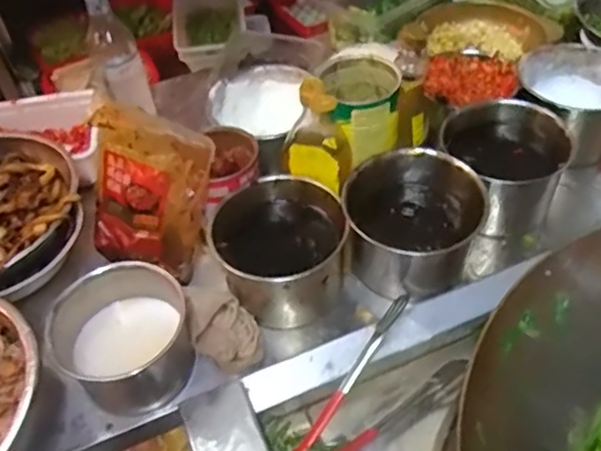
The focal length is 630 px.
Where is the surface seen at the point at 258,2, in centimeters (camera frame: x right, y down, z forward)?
(-15.3, -81.5, 230.6)

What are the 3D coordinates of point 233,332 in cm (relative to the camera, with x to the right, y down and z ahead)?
(-7.3, 11.7, 69.2)

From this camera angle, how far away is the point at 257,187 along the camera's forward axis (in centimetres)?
72.8

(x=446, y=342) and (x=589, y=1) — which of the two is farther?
(x=589, y=1)

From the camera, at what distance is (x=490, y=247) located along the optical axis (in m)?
0.786

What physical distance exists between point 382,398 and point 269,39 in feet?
2.009

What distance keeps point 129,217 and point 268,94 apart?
0.271m

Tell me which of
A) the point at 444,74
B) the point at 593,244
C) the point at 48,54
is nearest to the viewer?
the point at 593,244

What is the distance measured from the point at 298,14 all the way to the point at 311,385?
5.603ft

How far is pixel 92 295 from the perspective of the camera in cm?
67.6

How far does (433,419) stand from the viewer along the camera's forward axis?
0.672 m

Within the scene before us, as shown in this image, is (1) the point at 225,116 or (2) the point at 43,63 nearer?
(1) the point at 225,116

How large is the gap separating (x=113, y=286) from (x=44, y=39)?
4.975ft

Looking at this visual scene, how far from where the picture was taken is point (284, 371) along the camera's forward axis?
0.674 metres

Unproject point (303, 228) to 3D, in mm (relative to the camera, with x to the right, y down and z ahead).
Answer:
(4, 4, 749)

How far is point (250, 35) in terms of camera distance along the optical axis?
1024mm

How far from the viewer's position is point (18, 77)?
2046 millimetres

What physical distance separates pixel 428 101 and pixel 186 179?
0.342m

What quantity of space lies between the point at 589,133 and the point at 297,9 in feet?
4.876

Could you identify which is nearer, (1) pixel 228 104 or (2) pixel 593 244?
(2) pixel 593 244

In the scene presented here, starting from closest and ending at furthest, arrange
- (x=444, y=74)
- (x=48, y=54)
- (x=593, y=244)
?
1. (x=593, y=244)
2. (x=444, y=74)
3. (x=48, y=54)

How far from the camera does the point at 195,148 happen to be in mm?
689

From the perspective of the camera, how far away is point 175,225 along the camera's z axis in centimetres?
72.5
